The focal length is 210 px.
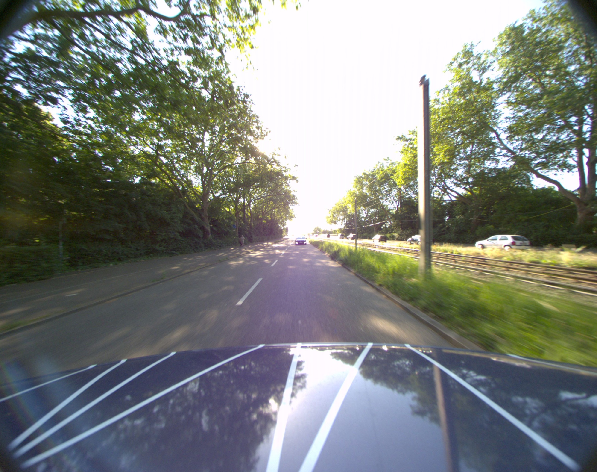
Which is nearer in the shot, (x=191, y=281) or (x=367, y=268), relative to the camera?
(x=367, y=268)

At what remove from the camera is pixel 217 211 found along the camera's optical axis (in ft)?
79.0

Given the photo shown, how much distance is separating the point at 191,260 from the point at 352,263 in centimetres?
1149

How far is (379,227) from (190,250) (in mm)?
56241

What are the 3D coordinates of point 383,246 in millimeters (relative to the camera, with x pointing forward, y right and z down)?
(25387, 10189, 980)

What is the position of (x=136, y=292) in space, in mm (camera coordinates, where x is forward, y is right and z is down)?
(6672, -5176, 1716)

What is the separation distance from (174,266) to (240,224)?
25423mm

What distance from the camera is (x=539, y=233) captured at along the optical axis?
2001cm

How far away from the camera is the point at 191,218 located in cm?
2040

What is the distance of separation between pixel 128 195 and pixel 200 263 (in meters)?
6.36

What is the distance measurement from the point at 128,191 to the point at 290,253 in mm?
13338

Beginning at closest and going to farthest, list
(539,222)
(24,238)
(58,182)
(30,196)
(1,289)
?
(1,289), (30,196), (24,238), (58,182), (539,222)

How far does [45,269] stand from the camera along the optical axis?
25.3ft

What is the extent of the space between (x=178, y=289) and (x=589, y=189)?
31.0 metres

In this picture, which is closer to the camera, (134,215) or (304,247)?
(134,215)

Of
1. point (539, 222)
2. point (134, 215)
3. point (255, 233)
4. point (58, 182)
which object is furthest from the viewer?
point (255, 233)

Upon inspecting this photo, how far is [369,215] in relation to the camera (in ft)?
212

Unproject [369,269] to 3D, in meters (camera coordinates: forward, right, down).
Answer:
(7.07, 2.35, 1.03)

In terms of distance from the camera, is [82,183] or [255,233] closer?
[82,183]

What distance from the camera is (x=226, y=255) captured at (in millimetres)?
18250

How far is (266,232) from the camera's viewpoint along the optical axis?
58.9 m

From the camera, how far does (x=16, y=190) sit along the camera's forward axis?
27.8 feet

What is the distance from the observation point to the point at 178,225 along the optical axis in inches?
724
